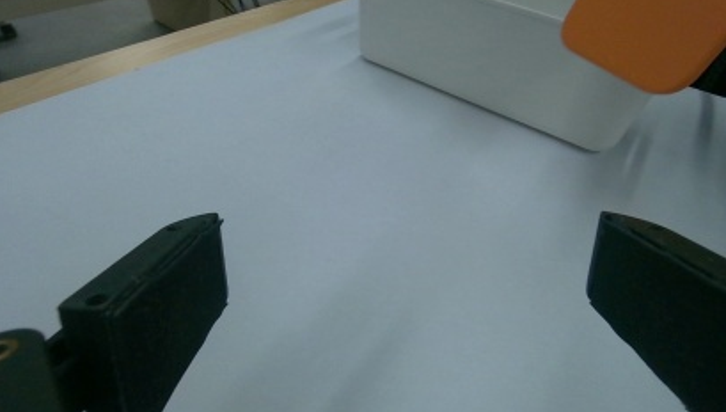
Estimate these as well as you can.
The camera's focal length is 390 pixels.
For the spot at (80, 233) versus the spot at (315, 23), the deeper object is the spot at (315, 23).
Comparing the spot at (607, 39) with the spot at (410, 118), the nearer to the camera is the spot at (607, 39).
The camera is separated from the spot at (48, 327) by 18.9 cm.
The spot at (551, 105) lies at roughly 31.6 cm from the camera.
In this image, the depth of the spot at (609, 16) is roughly 20.9 cm.
